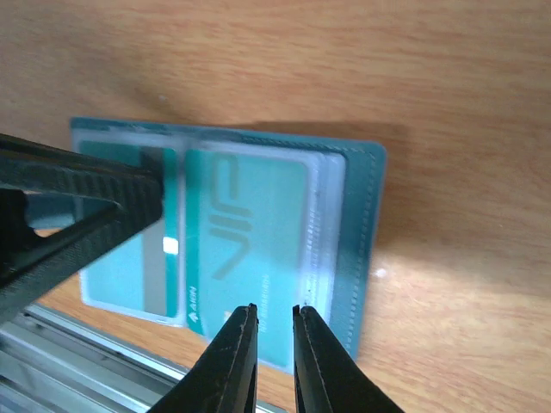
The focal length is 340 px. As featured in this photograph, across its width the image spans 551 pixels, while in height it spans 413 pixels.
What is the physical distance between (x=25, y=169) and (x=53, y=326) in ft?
0.616

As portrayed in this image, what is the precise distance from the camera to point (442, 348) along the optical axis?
13.7 centimetres

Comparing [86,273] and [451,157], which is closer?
[451,157]

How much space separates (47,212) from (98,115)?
57mm

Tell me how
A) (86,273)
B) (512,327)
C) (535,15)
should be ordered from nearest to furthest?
(535,15), (512,327), (86,273)

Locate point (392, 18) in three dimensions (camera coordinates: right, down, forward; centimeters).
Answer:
(4.2, -6.5, 11.8)

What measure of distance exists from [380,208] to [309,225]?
0.028m

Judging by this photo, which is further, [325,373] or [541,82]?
[541,82]

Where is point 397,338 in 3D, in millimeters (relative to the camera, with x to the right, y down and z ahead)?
(53, 57, 142)

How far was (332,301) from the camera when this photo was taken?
139mm

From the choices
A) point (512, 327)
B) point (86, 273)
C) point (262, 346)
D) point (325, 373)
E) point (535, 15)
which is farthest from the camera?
point (86, 273)

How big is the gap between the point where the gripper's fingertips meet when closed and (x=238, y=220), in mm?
56

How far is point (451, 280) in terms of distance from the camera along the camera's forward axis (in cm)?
13.0

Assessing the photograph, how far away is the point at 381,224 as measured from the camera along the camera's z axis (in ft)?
0.441

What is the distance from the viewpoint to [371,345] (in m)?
0.147

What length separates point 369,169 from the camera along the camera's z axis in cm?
12.6

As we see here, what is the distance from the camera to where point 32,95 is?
184 millimetres

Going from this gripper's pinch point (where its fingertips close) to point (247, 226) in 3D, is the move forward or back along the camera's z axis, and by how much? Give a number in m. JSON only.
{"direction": "forward", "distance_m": 0.046}

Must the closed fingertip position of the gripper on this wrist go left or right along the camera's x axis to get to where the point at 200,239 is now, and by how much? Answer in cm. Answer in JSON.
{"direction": "left", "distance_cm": 3.3}

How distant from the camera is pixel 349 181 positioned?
0.128 m

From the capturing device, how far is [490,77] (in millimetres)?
112

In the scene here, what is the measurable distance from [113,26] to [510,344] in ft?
0.711

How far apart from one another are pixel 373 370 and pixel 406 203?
3.03 inches

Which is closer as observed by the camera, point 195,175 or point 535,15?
point 535,15

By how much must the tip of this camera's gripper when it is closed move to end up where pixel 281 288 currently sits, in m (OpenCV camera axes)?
(0.003, 0.002, 0.048)

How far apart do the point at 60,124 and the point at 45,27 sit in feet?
0.159

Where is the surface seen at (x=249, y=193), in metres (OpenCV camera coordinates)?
(-0.010, -0.004, 0.138)
